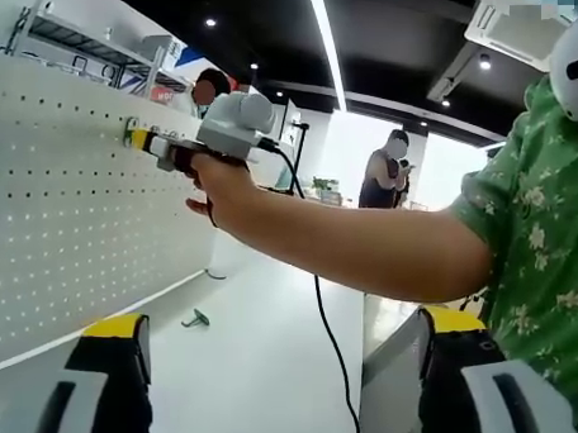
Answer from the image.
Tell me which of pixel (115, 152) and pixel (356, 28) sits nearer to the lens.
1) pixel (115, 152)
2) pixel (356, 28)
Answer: 1
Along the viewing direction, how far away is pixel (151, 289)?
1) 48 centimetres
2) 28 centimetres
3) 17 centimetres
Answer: 1
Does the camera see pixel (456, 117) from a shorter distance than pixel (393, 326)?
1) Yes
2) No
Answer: 2
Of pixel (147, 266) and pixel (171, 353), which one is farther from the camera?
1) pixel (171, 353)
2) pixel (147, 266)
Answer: 2
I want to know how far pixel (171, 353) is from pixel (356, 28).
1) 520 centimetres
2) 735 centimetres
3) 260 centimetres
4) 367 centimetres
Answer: 4
